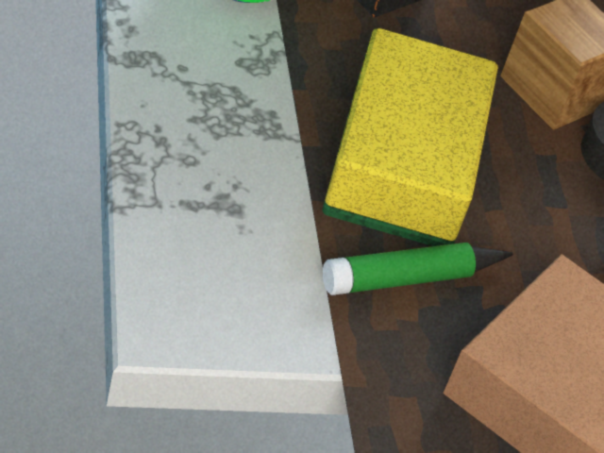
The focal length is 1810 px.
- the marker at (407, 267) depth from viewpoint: 82.1 centimeters
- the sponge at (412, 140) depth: 84.2 centimeters
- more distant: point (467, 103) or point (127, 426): Point (127, 426)
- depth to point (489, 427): 78.6 centimeters
